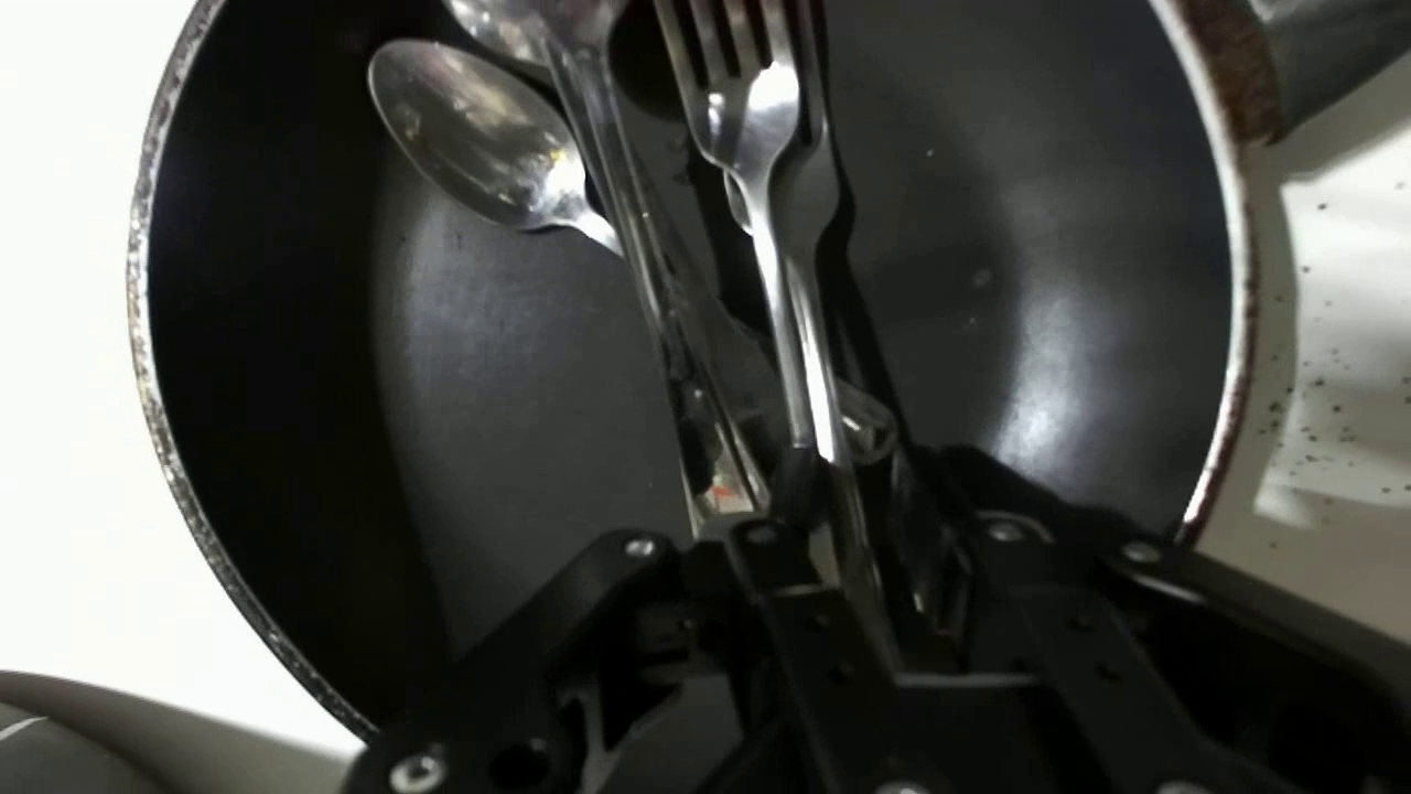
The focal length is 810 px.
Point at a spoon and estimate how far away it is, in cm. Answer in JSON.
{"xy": [487, 141], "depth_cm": 17.2}
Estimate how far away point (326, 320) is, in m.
0.175
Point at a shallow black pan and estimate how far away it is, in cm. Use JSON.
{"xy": [409, 417], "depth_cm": 18.5}
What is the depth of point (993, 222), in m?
0.177
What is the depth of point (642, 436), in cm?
18.6
